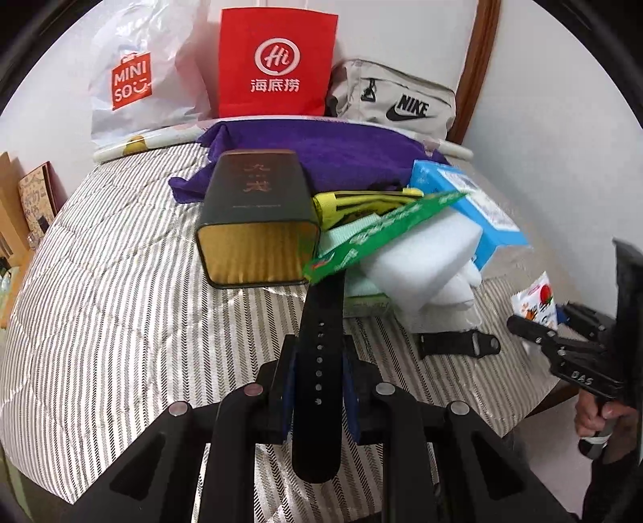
What distance is there between the blue box at column 469, row 201 and the grey Nike pouch at column 394, row 101 (cm)? Digits only.
=> 37.0
Need the camera-distance difference: the purple towel at column 321, row 153 minus the dark tin at column 257, row 225. Give it in cm. Digits only.
=> 21.0
What's the length of the vector from the striped quilt at column 121, row 281 to the green package at column 378, row 233 (cm)? Digits only.
=> 21.2
Estimate the camera's range to the blue box at column 469, row 201. Give it in cm. Digits only.
=> 22.0
Tell me the distance from the viewpoint to the grey Nike pouch at column 394, row 101. Give it in cm. Digits only.
=> 42.2
Find the depth of pixel column 286, row 299. Give it in cm. Digits only.
=> 18.4
Any idea how far the purple towel at column 321, row 153 is from the dark tin at column 257, row 225 (cm)? Digits only.
=> 27.1
